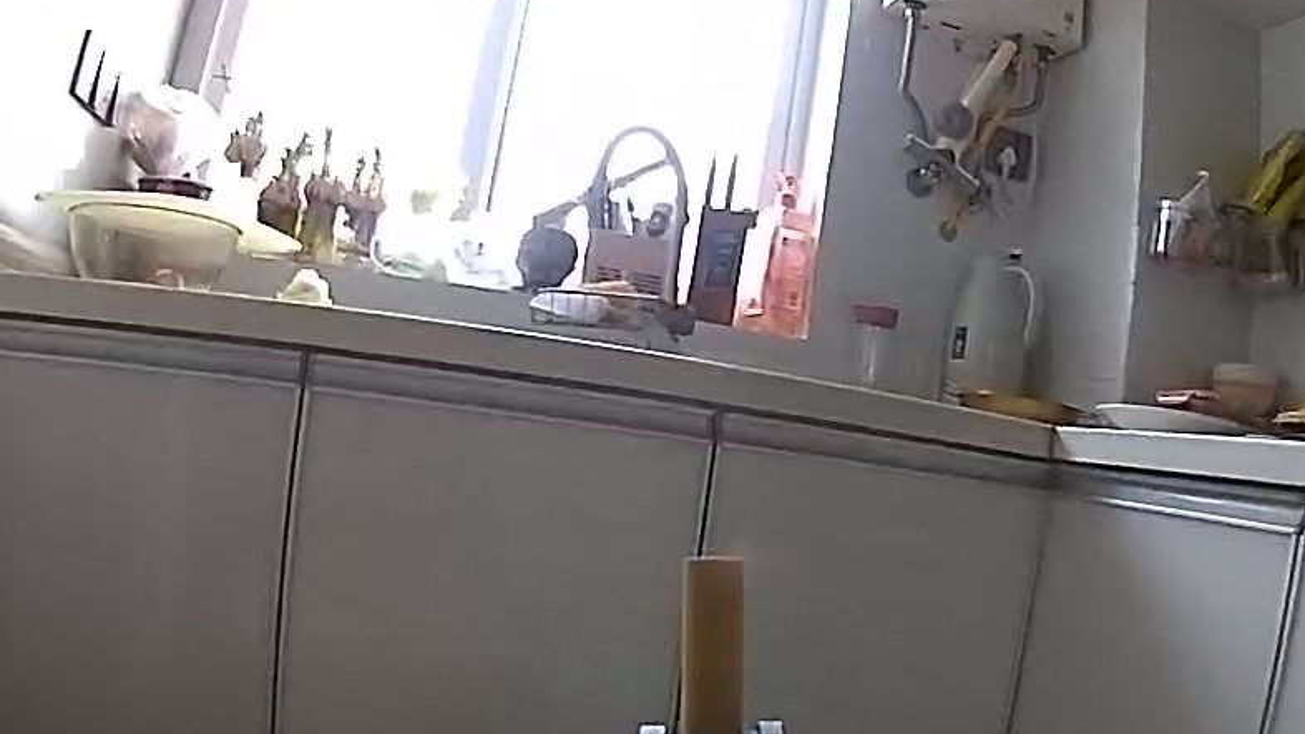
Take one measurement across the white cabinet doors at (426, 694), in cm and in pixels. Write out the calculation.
True span ≈ 36.2 cm
Edges: (279, 677), (642, 720)
Apparent span = sqrt((642 - 279)^2 + (720 - 677)^2) = 366 px
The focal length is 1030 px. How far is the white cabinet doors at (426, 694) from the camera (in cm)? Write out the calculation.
Depth = focal length * true span / apparent span = 1030 * 36.2 / 366 = 101.9 cm
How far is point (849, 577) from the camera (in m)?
1.07
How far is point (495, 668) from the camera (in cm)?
96.6
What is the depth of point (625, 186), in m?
1.56
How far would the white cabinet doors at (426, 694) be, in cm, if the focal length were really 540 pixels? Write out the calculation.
Depth = focal length * true span / apparent span = 540 * 36.2 / 366 = 53.4 cm
